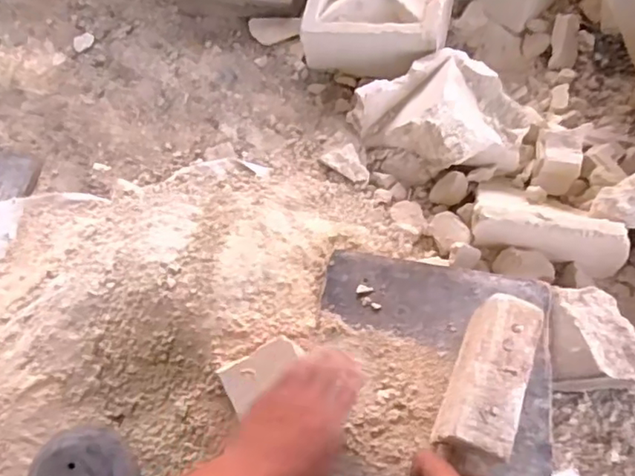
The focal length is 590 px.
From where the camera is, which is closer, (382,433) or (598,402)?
(382,433)

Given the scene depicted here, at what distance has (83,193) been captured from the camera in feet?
2.72

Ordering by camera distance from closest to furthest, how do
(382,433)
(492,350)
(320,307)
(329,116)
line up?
(492,350), (382,433), (320,307), (329,116)

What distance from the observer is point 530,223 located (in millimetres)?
693

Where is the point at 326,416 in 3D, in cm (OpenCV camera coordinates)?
(0.7, 15.2, 51.5)

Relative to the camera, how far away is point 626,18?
0.79 meters

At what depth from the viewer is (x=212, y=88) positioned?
0.90 m

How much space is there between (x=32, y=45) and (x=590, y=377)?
0.96 meters

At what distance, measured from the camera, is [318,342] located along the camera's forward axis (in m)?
0.64

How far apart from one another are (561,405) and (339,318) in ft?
0.87

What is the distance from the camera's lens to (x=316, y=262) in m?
0.69

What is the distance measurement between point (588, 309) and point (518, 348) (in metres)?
0.17

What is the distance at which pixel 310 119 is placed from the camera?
86.9 cm

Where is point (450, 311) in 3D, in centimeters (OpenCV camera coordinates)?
(14.4, 8.0, 65.9)

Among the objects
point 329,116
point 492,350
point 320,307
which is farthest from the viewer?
point 329,116

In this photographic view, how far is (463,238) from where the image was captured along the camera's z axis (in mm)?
739

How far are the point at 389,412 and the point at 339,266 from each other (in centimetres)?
16.4

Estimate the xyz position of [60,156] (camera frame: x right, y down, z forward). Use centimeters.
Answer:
(-38.4, -12.2, 86.7)

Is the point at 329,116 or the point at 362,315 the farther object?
the point at 329,116

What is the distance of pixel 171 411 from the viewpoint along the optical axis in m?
0.62

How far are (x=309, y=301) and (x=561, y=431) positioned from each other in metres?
0.30

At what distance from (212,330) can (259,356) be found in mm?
58

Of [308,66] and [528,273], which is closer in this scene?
[528,273]
